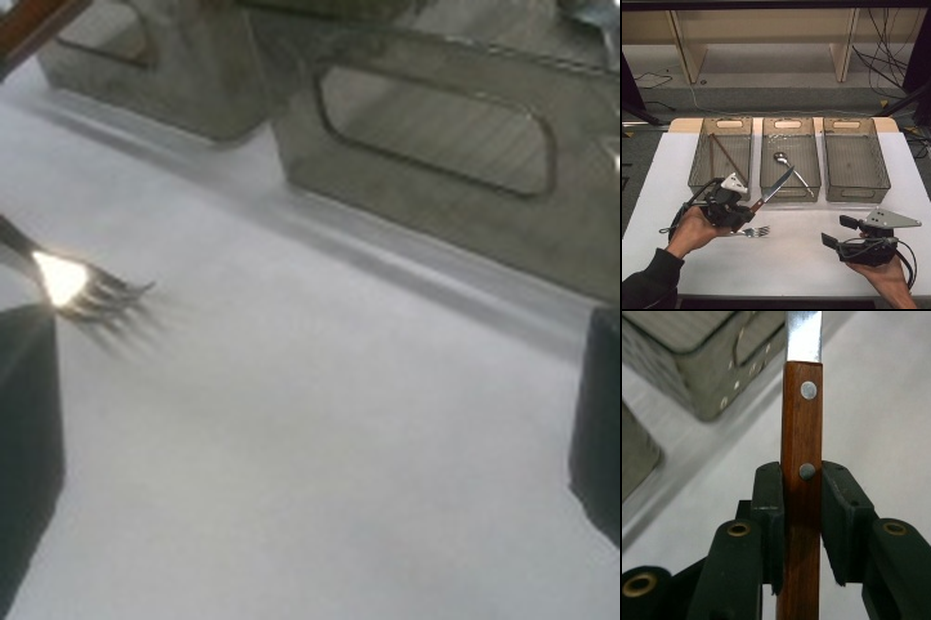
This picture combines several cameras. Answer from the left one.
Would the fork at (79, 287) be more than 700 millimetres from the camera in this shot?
no
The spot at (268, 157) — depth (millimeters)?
approximately 334 millimetres
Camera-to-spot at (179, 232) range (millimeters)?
approximately 309 millimetres
